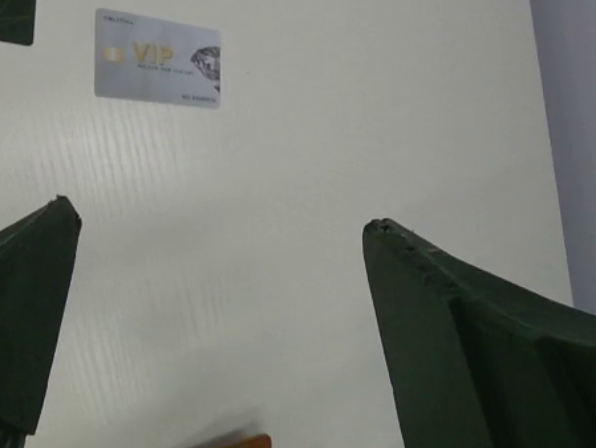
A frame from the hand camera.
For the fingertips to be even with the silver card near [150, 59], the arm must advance 17.8 centimeters.
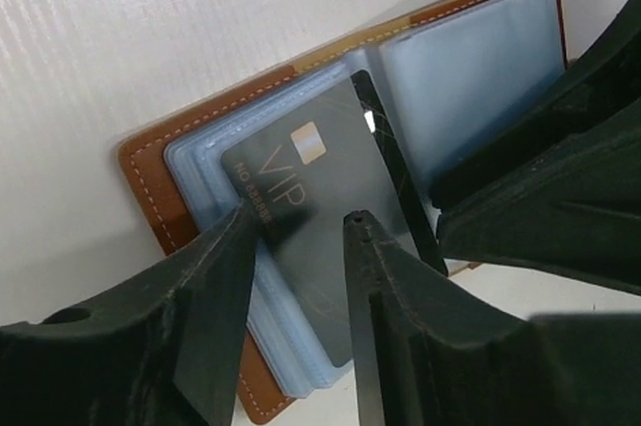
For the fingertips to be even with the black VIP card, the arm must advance 2.1 centimeters.
